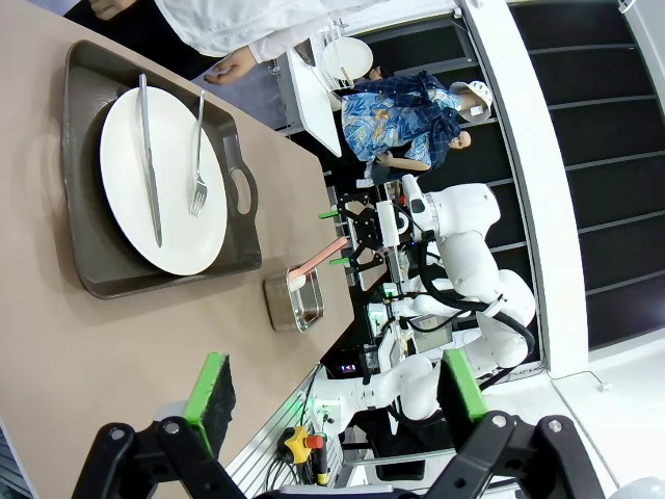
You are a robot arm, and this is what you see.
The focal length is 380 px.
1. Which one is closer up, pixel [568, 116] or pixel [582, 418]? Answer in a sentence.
The nearer one is pixel [582, 418].
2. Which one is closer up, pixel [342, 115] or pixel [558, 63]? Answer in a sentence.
The nearer one is pixel [342, 115].
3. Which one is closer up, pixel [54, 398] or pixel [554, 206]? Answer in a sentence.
The nearer one is pixel [54, 398].
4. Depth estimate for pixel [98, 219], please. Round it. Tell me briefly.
0.3 m, roughly.
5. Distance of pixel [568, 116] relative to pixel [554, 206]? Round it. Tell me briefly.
~1.2 m
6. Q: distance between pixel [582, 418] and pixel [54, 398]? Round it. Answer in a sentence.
The distance is about 4.3 m.
